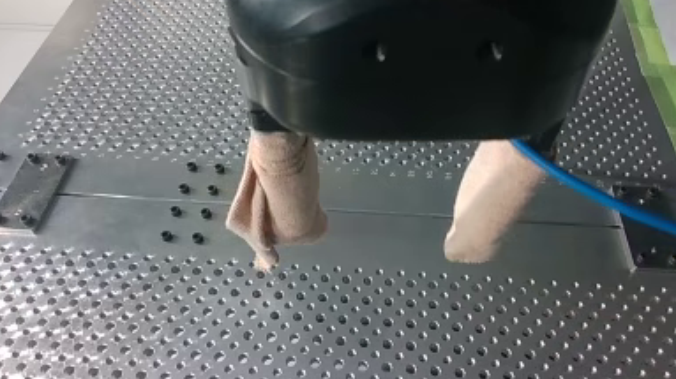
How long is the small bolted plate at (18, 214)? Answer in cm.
10 centimeters
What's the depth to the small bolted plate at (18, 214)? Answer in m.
0.53 meters
